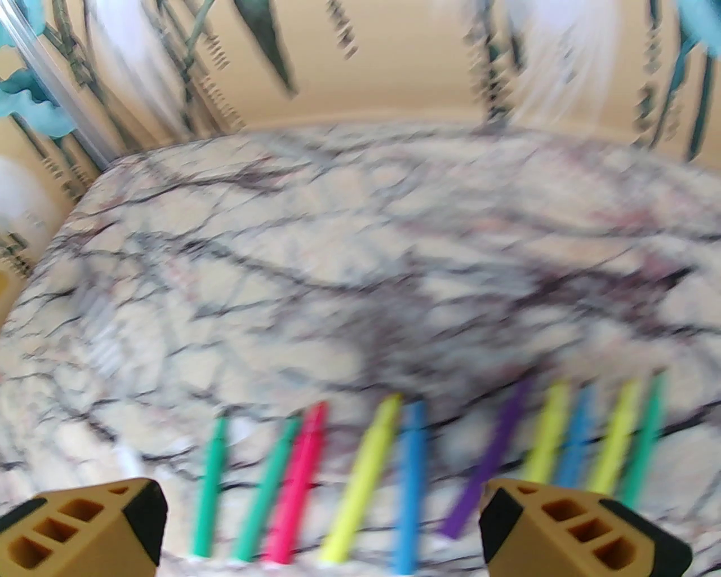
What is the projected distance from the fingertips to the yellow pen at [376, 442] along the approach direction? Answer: 9.4 centimeters
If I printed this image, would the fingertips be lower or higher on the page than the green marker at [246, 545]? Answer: higher
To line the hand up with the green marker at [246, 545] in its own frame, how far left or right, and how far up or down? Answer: 5.5 centimeters to the left / 16.5 centimeters down
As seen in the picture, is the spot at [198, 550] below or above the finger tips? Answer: below
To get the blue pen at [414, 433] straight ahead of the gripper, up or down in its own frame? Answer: down
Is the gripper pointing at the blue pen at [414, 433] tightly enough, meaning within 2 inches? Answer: no
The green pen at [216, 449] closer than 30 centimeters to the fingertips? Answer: yes
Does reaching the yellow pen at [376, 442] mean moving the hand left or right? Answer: right
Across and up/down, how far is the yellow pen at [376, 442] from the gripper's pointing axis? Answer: 3.0 centimeters to the right / 9.7 centimeters down
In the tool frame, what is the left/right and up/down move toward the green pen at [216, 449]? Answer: 8.4 centimeters to the left / 14.1 centimeters down
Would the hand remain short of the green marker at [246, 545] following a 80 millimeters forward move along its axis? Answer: no
